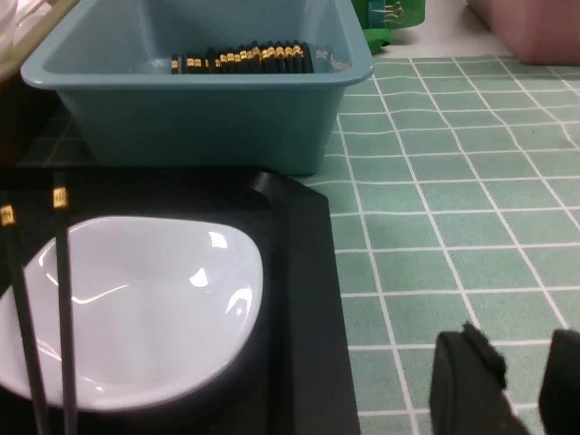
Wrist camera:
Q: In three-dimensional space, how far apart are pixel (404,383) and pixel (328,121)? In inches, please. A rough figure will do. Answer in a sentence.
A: They're about 8 in apart.
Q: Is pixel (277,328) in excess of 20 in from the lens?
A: nope
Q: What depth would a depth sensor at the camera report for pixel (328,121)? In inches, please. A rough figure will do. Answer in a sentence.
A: It's about 15 in away.
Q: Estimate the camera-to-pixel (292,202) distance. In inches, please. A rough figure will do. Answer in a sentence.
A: That's 14 in.
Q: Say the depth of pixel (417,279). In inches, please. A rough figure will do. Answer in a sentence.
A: It's about 13 in away.
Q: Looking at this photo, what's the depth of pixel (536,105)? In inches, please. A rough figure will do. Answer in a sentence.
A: Its depth is about 21 in.
